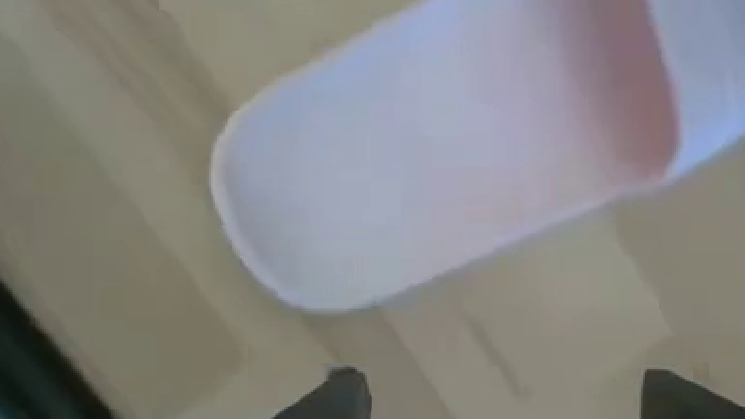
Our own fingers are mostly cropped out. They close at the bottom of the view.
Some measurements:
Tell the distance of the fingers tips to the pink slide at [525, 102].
Around 15.9 cm, I'd say.
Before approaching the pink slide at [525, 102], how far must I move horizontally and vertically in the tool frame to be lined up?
Move 1.2 cm to the right and 3.9 cm up.
